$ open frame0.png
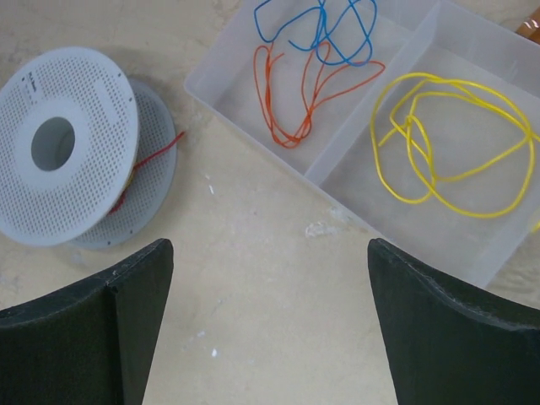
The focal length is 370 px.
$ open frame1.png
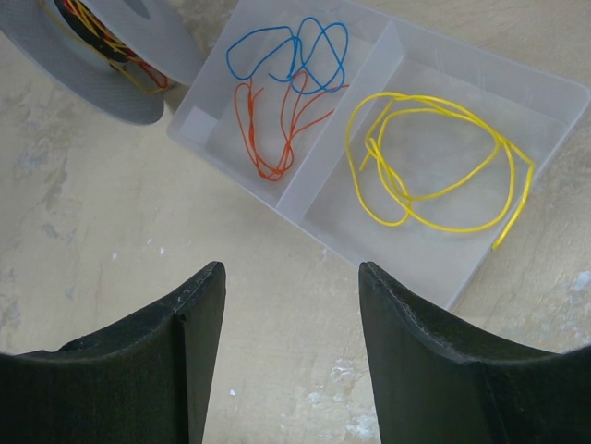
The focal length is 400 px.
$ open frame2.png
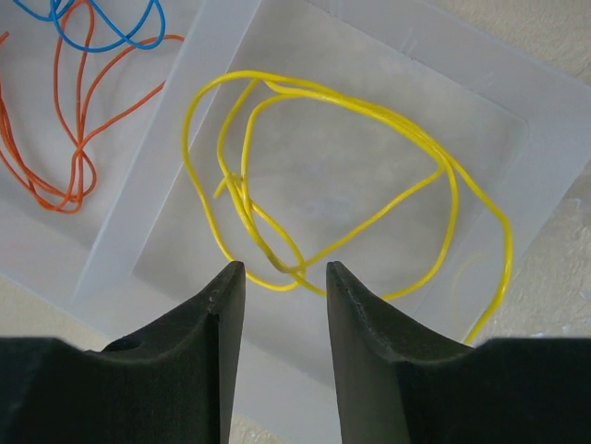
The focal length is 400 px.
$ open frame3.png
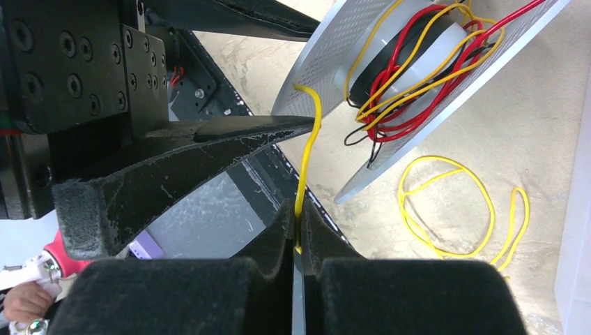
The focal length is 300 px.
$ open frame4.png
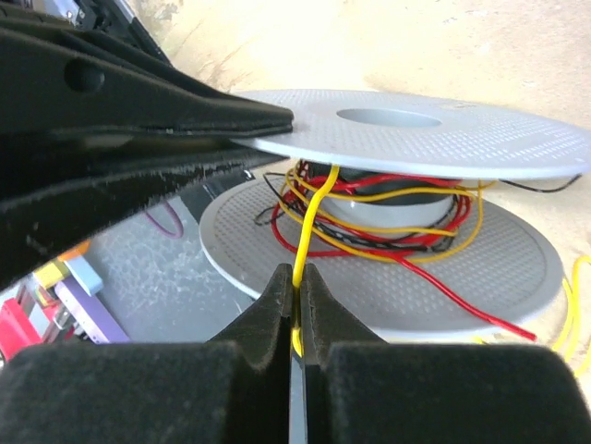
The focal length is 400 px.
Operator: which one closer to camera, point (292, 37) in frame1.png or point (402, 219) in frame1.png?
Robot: point (402, 219) in frame1.png
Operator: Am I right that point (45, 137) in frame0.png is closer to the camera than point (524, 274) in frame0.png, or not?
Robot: No.
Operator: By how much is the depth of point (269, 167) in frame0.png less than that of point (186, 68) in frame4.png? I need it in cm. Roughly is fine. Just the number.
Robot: 6
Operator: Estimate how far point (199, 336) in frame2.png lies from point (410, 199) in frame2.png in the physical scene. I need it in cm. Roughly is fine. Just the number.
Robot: 15
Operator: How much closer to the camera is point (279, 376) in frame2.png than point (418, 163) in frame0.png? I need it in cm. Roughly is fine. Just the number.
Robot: 10
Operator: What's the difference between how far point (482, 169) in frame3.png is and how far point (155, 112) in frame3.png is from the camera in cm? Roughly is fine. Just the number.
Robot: 16
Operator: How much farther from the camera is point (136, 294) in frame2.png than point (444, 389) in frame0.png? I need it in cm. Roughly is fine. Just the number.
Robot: 13
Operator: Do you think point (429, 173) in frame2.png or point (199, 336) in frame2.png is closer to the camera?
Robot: point (199, 336) in frame2.png
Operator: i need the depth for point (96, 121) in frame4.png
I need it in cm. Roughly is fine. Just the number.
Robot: 10
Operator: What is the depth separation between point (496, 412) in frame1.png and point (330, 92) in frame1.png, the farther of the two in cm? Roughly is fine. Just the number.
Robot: 32
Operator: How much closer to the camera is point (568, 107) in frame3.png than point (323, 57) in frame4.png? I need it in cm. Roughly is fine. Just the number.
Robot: 8
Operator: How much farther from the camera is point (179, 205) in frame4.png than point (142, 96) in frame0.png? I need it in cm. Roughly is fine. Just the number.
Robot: 8
